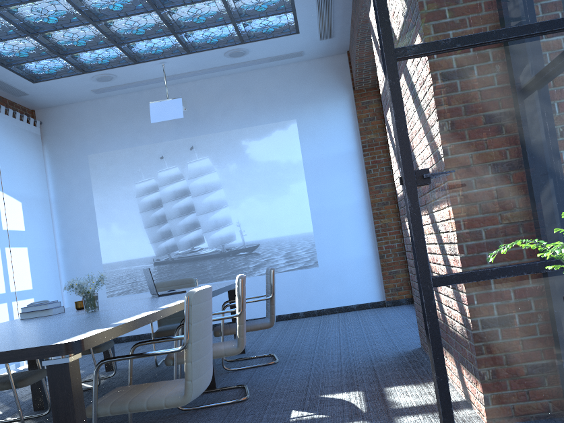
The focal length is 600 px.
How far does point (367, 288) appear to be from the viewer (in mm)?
9221

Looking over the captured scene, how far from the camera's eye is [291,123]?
9.48 m

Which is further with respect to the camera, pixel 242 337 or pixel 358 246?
pixel 358 246

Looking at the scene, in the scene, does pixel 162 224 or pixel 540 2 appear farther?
pixel 162 224

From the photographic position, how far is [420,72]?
2190 mm

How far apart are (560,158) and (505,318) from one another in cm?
59

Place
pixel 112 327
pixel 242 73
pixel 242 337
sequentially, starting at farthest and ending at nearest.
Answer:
pixel 242 73
pixel 242 337
pixel 112 327

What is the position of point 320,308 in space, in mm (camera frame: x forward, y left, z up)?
(9266, -596, -1505)

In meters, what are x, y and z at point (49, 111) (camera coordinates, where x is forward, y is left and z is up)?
(9.85, 3.85, 1.66)

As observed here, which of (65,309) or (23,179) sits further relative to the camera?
(23,179)

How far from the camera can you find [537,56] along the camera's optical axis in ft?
7.07

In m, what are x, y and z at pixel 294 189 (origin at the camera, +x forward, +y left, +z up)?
(9.41, -0.19, 0.34)

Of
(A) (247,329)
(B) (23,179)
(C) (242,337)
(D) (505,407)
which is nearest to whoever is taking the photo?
(D) (505,407)

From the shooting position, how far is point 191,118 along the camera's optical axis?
9.63 meters

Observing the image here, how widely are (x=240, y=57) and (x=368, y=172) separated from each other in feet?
8.51

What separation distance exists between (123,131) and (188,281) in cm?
368

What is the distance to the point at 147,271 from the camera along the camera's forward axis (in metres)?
5.63

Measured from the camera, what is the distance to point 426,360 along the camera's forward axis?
491 cm

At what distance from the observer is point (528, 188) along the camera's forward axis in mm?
2133

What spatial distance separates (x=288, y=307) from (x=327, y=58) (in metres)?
3.97

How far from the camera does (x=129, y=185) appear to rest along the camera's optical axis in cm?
965

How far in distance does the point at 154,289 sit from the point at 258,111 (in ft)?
15.4

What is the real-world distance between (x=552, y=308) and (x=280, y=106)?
7729 millimetres
